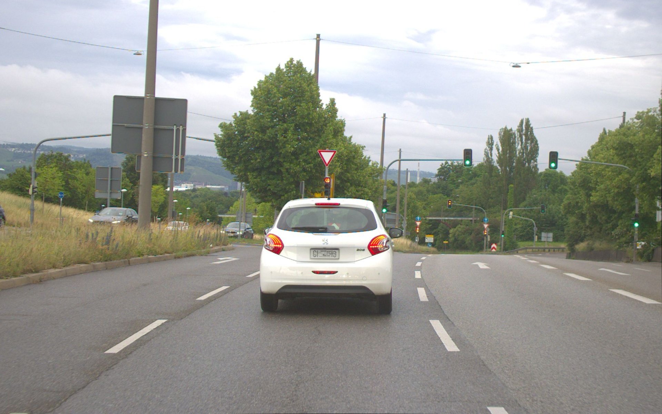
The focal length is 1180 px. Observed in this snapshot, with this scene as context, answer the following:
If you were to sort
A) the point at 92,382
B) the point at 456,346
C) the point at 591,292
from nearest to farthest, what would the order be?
the point at 92,382 → the point at 456,346 → the point at 591,292

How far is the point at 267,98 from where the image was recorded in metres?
61.8

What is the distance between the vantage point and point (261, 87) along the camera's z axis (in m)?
63.0

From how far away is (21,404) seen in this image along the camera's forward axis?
824 cm

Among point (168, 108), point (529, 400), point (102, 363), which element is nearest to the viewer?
point (529, 400)

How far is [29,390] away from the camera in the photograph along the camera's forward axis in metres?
8.69

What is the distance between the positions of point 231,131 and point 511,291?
4479cm

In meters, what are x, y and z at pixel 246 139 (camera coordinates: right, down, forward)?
(-4.37, -3.34, 62.87)

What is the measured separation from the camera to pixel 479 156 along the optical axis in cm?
6940

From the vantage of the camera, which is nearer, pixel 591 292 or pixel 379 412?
pixel 379 412

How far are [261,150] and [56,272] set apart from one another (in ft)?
140

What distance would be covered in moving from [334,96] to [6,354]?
52291 mm

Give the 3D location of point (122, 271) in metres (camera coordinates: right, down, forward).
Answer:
(-3.95, 1.30, 22.60)

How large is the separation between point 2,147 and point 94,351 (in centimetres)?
6160

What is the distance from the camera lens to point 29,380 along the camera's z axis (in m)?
9.11

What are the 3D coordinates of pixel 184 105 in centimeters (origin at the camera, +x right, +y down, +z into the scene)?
(-450, -302, 3695)

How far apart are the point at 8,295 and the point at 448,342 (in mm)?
7774

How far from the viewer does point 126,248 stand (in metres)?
25.6

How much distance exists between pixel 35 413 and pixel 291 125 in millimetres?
54324

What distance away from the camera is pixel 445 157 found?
229ft

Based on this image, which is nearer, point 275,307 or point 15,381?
point 15,381

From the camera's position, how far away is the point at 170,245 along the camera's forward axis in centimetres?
3122
